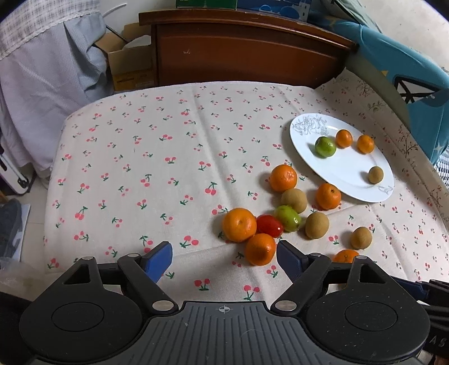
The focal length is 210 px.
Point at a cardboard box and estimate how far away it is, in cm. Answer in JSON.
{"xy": [132, 67], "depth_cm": 45.0}
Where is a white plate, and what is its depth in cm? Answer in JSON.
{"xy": [351, 174], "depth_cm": 27.5}
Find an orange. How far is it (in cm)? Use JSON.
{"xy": [259, 249], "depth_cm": 17.4}
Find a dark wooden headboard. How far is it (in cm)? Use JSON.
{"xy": [247, 53], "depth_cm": 36.9}
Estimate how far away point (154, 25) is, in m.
0.290
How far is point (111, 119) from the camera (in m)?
0.292
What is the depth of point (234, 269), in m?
0.183
